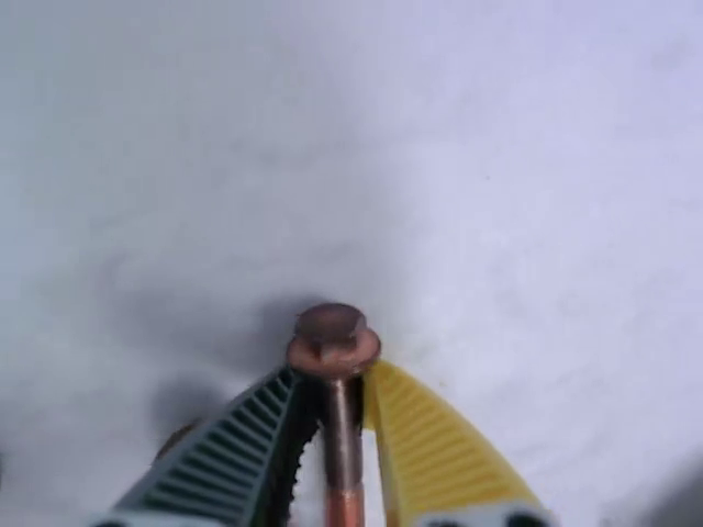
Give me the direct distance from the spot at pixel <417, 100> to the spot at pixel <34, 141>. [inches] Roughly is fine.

Just about 3 in.

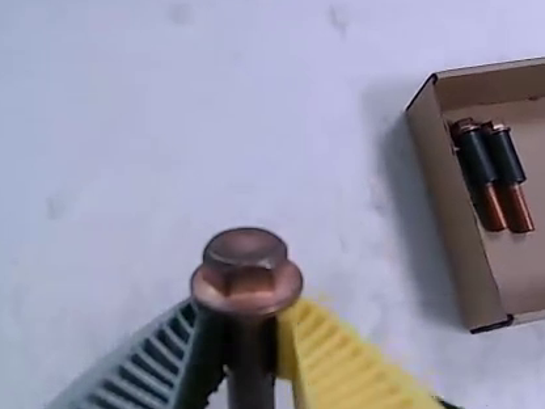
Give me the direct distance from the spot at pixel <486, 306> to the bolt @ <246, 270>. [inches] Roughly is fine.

Just about 10 in.

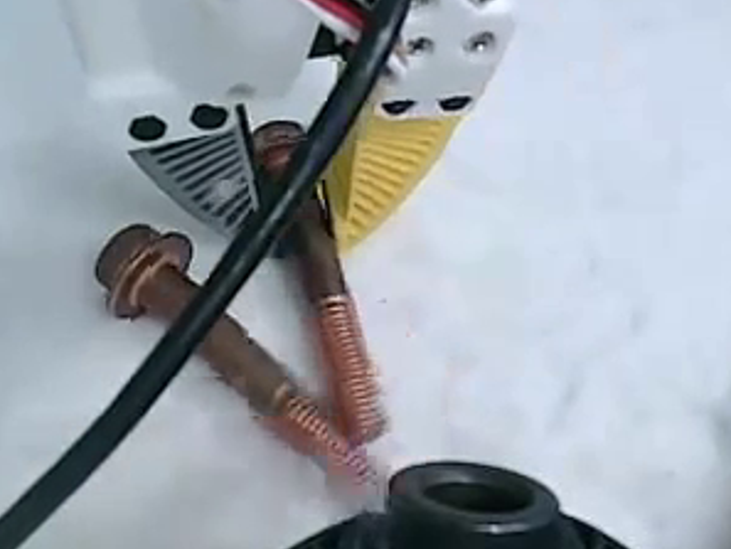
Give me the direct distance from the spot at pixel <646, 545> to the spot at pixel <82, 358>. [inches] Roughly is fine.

Just about 5 in.

